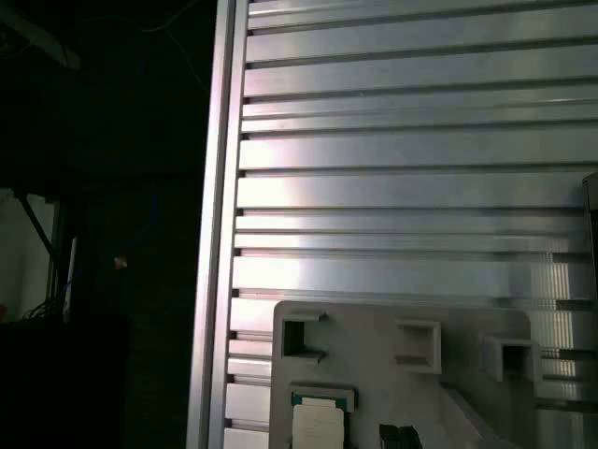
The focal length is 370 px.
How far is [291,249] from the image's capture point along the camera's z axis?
1.125 feet

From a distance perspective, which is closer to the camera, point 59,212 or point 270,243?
point 270,243

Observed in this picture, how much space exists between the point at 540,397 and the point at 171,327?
45.55 inches

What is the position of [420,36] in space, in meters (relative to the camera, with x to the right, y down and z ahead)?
(0.114, -0.183, 0.345)

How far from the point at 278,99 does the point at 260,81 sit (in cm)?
2.5

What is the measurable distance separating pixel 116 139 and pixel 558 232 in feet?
4.493

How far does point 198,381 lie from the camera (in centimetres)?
33.5

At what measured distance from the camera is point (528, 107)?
0.336 meters

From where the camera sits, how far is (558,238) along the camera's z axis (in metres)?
0.323

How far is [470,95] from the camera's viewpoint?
0.340 metres

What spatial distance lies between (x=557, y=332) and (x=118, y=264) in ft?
4.196

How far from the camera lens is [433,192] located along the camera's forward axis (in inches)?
13.34

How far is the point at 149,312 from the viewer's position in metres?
1.260

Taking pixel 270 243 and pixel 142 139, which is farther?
pixel 142 139

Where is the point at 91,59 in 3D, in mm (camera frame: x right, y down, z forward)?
(-761, -624, 1339)

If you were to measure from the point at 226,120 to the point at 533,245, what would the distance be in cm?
30.8

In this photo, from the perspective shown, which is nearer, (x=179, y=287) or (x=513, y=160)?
(x=513, y=160)

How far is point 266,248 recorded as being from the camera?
0.345 m

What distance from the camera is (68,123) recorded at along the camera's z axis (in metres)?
1.330

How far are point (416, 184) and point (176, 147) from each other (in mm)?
1137

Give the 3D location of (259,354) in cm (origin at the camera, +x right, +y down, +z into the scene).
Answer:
(-3.6, 11.2, 33.3)
